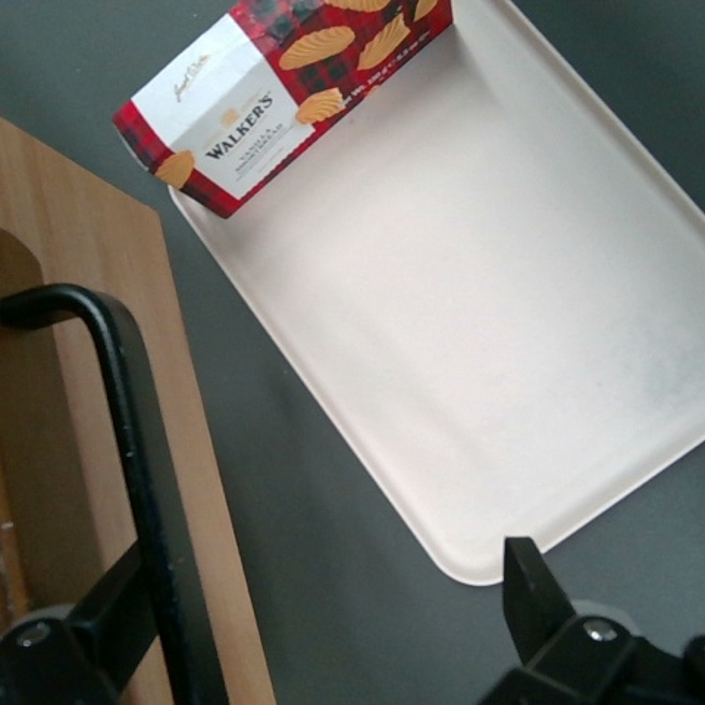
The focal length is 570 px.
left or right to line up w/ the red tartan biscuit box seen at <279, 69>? Left.
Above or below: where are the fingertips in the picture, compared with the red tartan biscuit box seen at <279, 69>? Below.
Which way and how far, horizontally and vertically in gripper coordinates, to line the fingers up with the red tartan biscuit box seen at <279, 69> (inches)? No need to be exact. Left by 2 in and up by 8 in.
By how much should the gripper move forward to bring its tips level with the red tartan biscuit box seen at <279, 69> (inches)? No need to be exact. ~8 in.
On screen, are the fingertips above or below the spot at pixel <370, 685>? Above.
